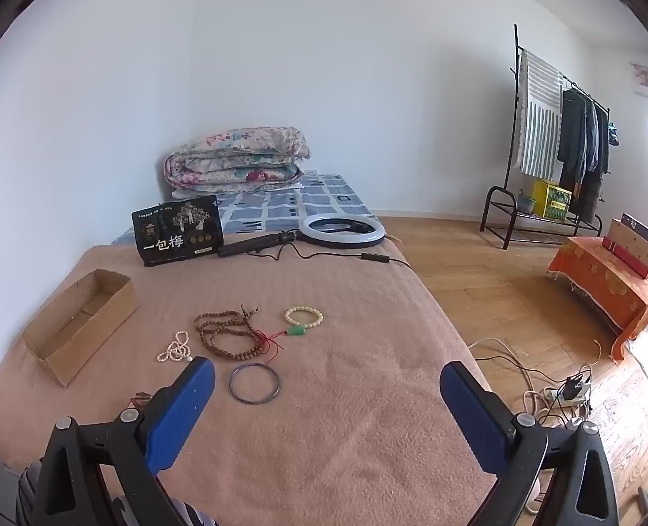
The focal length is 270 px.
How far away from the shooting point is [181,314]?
0.46 m

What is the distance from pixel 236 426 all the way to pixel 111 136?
3.649 ft

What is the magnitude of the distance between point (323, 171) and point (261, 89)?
0.72 m

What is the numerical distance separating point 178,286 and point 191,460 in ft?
1.31

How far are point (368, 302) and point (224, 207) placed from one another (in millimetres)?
824

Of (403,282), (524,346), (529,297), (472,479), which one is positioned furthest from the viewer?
(529,297)

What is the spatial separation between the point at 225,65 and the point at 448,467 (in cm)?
205.6

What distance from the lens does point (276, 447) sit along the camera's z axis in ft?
0.84

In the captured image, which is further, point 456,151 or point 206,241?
point 456,151

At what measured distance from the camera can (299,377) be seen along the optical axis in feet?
1.16

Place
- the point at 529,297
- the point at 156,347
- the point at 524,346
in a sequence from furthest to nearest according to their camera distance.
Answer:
the point at 529,297
the point at 524,346
the point at 156,347

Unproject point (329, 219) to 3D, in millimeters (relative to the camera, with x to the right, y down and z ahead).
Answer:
(19, -142, 889)

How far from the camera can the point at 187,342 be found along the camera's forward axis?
0.40 metres

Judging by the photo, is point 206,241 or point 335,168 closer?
point 206,241

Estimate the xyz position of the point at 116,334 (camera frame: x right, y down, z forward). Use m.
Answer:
(-0.392, 0.127, 0.391)

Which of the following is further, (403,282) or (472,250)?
(472,250)

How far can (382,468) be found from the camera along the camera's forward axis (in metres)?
0.23

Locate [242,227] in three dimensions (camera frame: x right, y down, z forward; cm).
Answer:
(-27.1, -11.9, 87.3)

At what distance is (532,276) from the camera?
128.1cm

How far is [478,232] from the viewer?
5.976ft

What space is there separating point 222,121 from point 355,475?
1893mm

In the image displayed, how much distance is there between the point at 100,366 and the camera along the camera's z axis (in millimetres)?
320

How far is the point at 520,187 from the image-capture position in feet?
5.34
